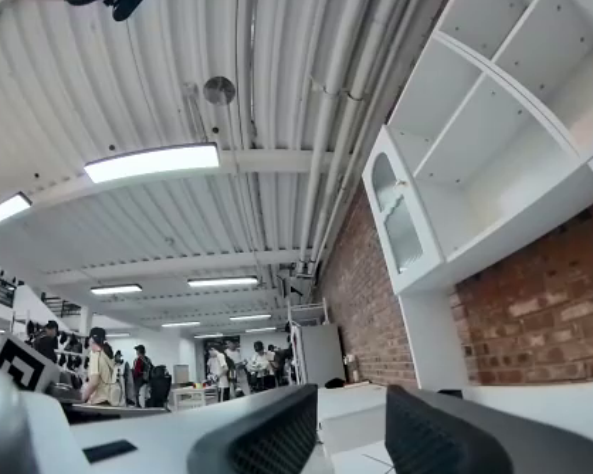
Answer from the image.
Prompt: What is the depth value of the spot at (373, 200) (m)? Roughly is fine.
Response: 0.93 m

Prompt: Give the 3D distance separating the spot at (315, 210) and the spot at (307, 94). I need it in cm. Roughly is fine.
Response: 130 cm

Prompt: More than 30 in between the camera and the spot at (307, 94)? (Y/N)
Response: Y

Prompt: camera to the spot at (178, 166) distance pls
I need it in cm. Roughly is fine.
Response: 162 cm

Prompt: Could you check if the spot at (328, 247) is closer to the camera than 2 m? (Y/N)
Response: N

